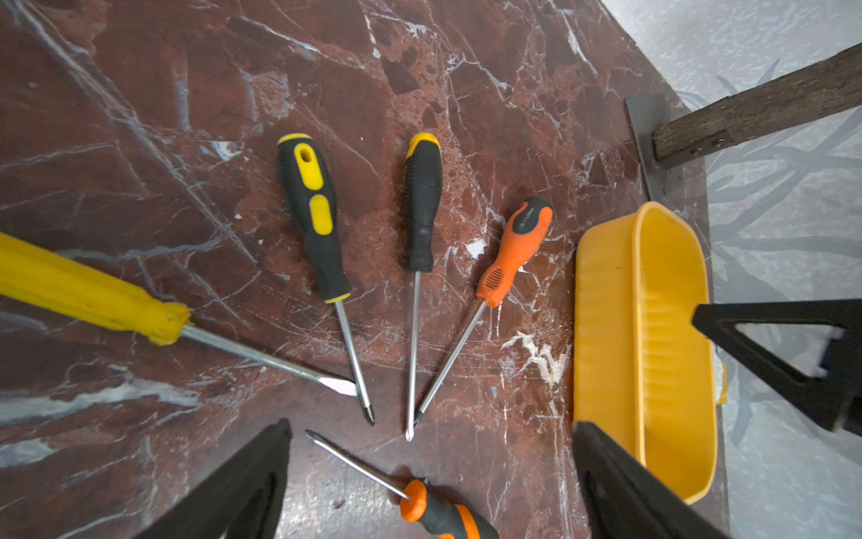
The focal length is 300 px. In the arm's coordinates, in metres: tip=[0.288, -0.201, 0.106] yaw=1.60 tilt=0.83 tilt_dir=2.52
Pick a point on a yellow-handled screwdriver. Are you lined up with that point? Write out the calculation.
Yellow-handled screwdriver: pixel (303, 173)
Going straight down, the gripper lands at: (338, 386)
Gap right in the picture ≈ -0.030 m
Gap up in the picture ≈ 0.103 m
Picture right, in the arm's axes = (cos(yaw), sin(yaw)) = (cos(1.60), sin(1.60)) = (-0.029, 1.000)
Picture up, in the arm's axes = (-sin(yaw), cos(yaw)) = (-1.000, -0.029)
Move = gap right * picture right + gap up * picture up = -0.030 * (-0.029, 1.000) + 0.103 * (-1.000, -0.029) = (-0.102, -0.033) m
New position = tip + move = (0.288, -0.201) + (-0.102, -0.033) = (0.186, -0.234) m
Length of the move = sqrt((-0.102)^2 + (-0.033)^2) = 0.107 m
Lined up (within 0.02 m)? 0.107 >= 0.02, so no
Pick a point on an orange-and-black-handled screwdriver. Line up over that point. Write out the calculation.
Orange-and-black-handled screwdriver: pixel (528, 225)
Going straight down, the gripper lands at: (338, 386)
Gap right in the picture ≈ 0.136 m
Gap up in the picture ≈ 0.103 m
Picture right, in the arm's axes = (cos(yaw), sin(yaw)) = (cos(1.60), sin(1.60)) = (-0.029, 1.000)
Picture up, in the arm's axes = (-sin(yaw), cos(yaw)) = (-1.000, -0.029)
Move = gap right * picture right + gap up * picture up = 0.136 * (-0.029, 1.000) + 0.103 * (-1.000, -0.029) = (-0.107, 0.133) m
New position = tip + move = (0.288, -0.201) + (-0.107, 0.133) = (0.181, -0.068) m
Length of the move = sqrt((-0.107)^2 + 0.133^2) = 0.171 m
Lined up before moving (within 0.02 m)? 0.171 >= 0.02, so no
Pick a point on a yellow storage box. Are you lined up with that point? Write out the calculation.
Yellow storage box: pixel (626, 296)
Going straight down, the gripper lands at: (338, 386)
Gap right in the picture ≈ 0.222 m
Gap up in the picture ≈ 0.053 m
Picture right, in the arm's axes = (cos(yaw), sin(yaw)) = (cos(1.60), sin(1.60)) = (-0.029, 1.000)
Picture up, in the arm's axes = (-sin(yaw), cos(yaw)) = (-1.000, -0.029)
Move = gap right * picture right + gap up * picture up = 0.222 * (-0.029, 1.000) + 0.053 * (-1.000, -0.029) = (-0.059, 0.220) m
New position = tip + move = (0.288, -0.201) + (-0.059, 0.220) = (0.229, 0.019) m
Length of the move = sqrt((-0.059)^2 + 0.220^2) = 0.228 m
Lined up (within 0.02 m)? 0.228 >= 0.02, so no
